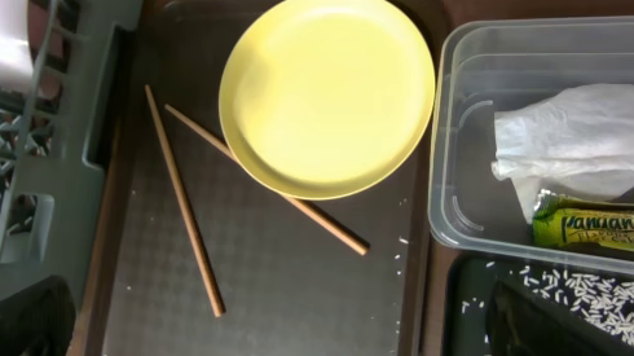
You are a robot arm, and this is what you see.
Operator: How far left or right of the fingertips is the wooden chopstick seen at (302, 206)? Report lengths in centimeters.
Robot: right by 2.2 cm
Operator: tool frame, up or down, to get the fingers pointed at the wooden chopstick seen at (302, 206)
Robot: down
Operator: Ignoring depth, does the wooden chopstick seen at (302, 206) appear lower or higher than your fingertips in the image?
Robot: higher
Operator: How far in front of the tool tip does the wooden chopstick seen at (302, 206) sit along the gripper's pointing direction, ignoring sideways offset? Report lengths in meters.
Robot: 0.240 m
